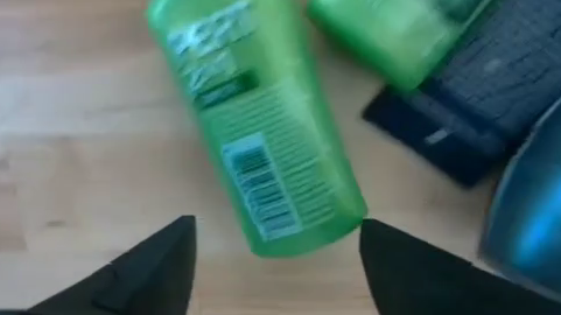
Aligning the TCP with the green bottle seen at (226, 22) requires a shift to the left.
